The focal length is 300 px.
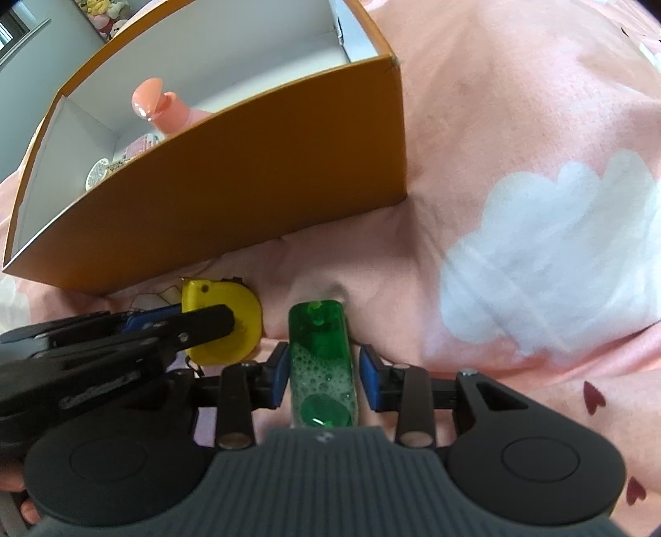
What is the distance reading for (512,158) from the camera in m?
0.11

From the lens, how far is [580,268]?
0.332 feet

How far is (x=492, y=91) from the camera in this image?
118 mm

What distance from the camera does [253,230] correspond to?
0.630ft

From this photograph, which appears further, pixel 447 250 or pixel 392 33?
pixel 392 33

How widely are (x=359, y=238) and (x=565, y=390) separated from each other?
143 millimetres

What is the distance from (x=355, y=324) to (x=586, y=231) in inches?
5.02

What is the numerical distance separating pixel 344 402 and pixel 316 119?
11.8 cm

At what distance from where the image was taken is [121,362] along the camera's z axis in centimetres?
9.1

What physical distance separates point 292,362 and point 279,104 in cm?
10.9

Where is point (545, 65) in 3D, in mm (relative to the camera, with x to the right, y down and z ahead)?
(110, -106, 97)

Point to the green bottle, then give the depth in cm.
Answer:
[320, 359], 13.8 cm

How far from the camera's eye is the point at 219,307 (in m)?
0.17

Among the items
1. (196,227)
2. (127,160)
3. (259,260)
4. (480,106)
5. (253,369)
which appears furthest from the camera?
(127,160)

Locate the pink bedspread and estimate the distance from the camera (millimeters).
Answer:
(517, 124), 109 millimeters

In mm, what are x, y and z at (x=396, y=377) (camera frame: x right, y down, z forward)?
(24, 33, 99)

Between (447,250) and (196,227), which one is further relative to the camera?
(196,227)

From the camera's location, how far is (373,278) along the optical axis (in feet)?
0.57

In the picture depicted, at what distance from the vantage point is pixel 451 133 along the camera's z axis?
0.453ft
